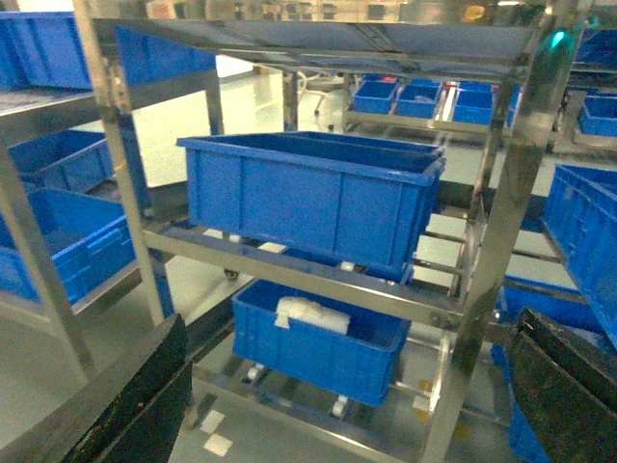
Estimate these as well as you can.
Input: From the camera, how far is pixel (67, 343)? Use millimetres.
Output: 984 mm
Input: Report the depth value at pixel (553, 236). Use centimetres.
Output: 96.2 cm
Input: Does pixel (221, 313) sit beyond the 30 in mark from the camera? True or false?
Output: true
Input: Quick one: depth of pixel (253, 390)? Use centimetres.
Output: 94.1 cm
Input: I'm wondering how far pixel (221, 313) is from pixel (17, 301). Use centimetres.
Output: 52.7 cm
